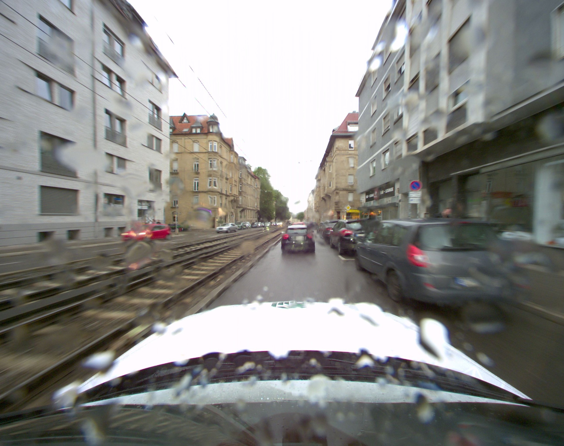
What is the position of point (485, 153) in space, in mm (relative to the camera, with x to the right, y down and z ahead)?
(7376, -2494, 7792)

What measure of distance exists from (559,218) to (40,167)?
24.7 meters

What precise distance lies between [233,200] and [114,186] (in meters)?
32.1

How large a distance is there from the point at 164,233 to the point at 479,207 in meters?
20.0

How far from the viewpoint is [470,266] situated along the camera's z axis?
3.16 m

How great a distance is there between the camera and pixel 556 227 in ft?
18.9

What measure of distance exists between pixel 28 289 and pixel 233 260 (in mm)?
5684

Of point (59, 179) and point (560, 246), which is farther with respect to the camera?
point (59, 179)

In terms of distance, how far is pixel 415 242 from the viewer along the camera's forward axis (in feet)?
11.7

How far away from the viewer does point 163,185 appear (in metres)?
25.0

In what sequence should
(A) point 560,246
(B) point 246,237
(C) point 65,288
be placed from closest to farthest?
(C) point 65,288 < (A) point 560,246 < (B) point 246,237

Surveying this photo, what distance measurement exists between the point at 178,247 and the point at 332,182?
3583 centimetres

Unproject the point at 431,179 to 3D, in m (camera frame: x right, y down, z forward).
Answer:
(7.63, -2.17, 11.08)

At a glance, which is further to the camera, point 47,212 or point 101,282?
point 47,212

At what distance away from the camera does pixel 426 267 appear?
10.9 ft

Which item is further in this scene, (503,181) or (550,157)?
(503,181)

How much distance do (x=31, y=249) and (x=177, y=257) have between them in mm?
8686

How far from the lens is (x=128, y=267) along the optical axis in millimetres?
7810

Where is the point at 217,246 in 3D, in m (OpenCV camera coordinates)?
(-4.58, 1.60, 14.03)

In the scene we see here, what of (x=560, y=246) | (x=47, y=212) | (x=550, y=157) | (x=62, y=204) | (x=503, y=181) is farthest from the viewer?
(x=62, y=204)

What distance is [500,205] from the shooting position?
8725 millimetres

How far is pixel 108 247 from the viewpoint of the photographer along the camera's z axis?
13.2 meters

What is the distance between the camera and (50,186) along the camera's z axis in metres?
13.7
